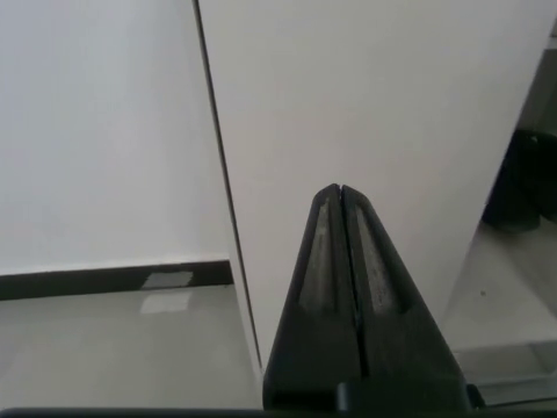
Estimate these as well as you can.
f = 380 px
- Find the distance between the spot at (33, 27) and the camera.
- 0.53 m
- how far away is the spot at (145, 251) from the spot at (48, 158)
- 0.25 m
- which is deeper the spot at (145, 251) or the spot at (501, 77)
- The spot at (145, 251)
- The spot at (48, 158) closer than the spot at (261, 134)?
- No
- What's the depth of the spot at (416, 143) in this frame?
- 0.35 m
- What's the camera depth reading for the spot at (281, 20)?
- 0.28 m
